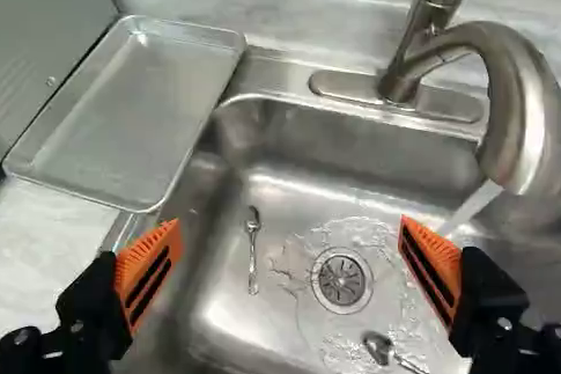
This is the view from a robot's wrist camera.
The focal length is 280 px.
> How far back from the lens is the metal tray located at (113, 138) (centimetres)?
The depth is 39.3 centimetres.
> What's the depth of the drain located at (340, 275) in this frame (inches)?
20.0 inches or so.
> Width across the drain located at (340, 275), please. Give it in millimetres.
I'd say 109 millimetres.
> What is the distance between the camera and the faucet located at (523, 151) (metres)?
0.170 metres from the camera.
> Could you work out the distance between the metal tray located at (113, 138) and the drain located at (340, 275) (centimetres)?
Roughly 43.6 centimetres in a straight line.
